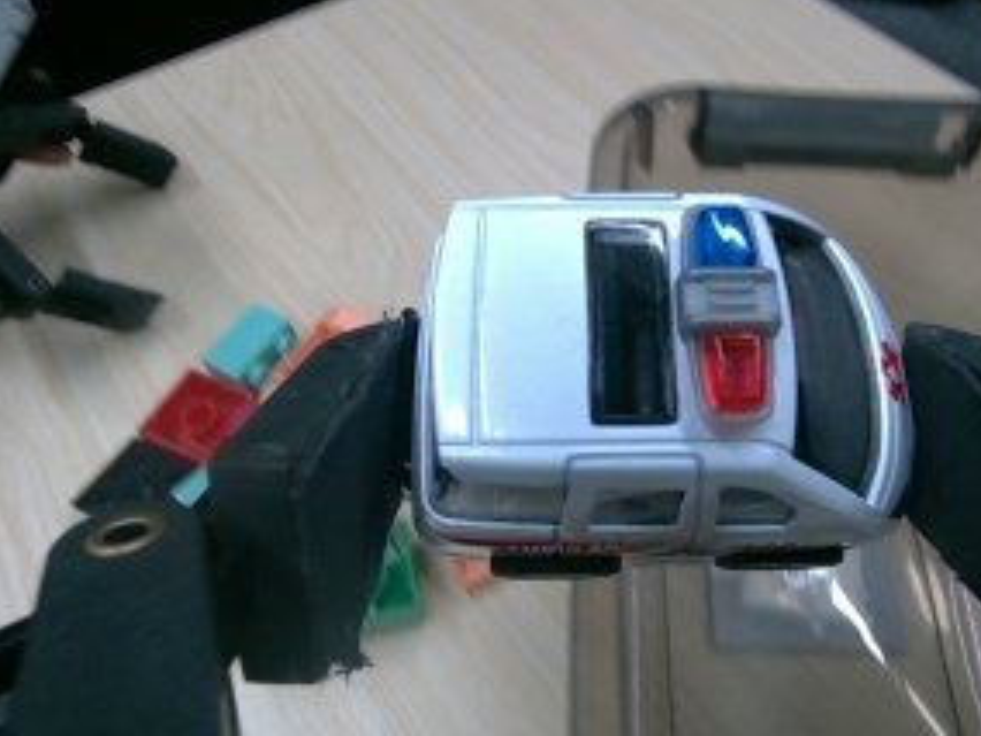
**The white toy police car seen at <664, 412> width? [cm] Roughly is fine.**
6 cm

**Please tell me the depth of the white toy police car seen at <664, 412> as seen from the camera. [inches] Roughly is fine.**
3 in

